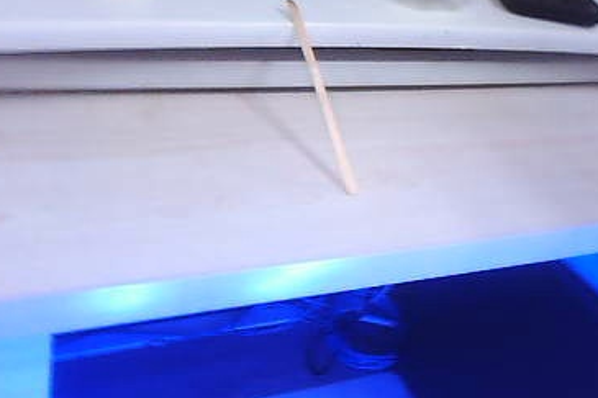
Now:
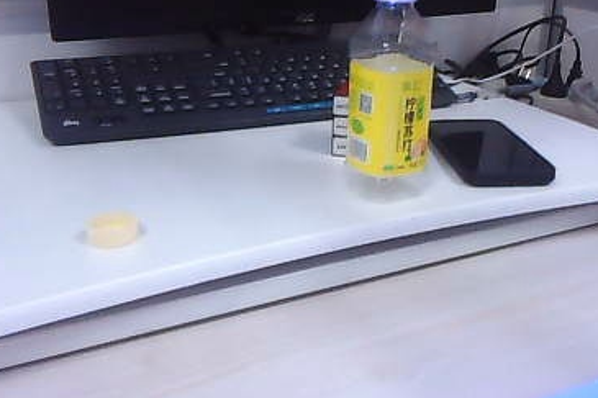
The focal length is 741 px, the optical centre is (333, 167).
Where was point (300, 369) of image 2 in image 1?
[304, 156]
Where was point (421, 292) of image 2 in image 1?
[436, 110]
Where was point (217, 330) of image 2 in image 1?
[222, 102]
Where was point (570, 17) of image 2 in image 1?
out of view
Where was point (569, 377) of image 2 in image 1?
[571, 217]
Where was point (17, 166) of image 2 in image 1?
out of view
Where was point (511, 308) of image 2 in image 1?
[524, 143]
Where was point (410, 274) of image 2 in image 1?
[427, 91]
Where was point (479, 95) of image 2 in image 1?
out of view
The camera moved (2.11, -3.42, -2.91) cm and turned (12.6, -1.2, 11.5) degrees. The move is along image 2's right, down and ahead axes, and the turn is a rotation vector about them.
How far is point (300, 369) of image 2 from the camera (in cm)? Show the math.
In image 1: (304, 156)
Lens distortion: small
Without the rotation = (304, 156) rotated by (-12.6, 1.2, -11.5) degrees = (334, 325)
Parallax in y = 325 - 369 = -44 px
Pixels from centre = 325 - 167 = 158 px
Depth = (focal length * move down - pixels from centre * move ahead) / parallax = (741 * (-3.42) - 158 * (-2.91)) / (-44) = (-2534.22 - (-459.78)) / (-44) = -2074.44 / (-44) = 47.1 cm
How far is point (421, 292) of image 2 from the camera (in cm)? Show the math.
In image 1: (436, 110)
Lens distortion: small
Without the rotation = (436, 110) rotated by (-12.6, 1.2, -11.5) degrees = (455, 252)
Parallax in y = 252 - 292 = -40 px
Pixels from centre = 252 - 167 = 85 px
Depth = (focal length * move down - pixels from centre * move ahead) / parallax = (741 * (-3.42) - 85 * (-2.91)) / (-40) = (-2534.22 - (-247.35)) / (-40) = -2286.87 / (-40) = 57.2 cm
